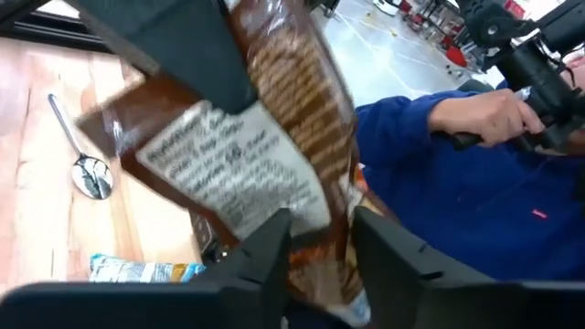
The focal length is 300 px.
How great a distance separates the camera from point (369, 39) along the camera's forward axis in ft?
14.356

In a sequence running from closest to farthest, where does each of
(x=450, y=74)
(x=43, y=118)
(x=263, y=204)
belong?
(x=263, y=204), (x=43, y=118), (x=450, y=74)

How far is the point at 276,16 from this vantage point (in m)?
0.085

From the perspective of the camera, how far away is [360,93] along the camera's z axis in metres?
3.058

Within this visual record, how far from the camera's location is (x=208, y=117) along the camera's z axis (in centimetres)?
8.6

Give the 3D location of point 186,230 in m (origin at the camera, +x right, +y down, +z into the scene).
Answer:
(-0.147, 0.086, 0.401)

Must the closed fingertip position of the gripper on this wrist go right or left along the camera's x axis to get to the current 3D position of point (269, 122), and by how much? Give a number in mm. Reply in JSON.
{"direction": "left", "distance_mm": 18}

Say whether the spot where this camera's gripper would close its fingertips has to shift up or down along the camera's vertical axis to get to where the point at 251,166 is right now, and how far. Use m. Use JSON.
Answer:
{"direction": "up", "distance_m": 0.019}

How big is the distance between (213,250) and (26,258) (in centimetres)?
18.8

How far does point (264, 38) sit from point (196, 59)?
2.0 centimetres

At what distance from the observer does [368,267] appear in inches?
3.48

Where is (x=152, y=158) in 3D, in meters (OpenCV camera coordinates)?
(-0.043, -0.003, 0.089)

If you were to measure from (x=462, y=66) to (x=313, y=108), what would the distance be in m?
5.399

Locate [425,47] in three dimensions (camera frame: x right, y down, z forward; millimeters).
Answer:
(2212, -2021, 4987)

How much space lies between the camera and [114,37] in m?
0.081

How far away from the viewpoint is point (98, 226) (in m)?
0.356

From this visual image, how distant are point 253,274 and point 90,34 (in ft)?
2.216

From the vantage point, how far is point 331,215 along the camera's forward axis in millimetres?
102

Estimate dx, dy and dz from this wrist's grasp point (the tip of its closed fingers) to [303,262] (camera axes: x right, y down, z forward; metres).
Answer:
(-0.007, 0.017, 0.001)

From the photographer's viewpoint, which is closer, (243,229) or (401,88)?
(243,229)

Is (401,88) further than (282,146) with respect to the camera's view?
Yes

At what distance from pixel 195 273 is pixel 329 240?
267 mm

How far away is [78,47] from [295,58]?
63.1 centimetres

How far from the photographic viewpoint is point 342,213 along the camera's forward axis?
103mm

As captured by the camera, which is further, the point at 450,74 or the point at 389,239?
the point at 450,74

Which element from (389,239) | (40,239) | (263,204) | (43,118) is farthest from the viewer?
(43,118)

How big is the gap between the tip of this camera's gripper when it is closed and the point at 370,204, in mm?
19
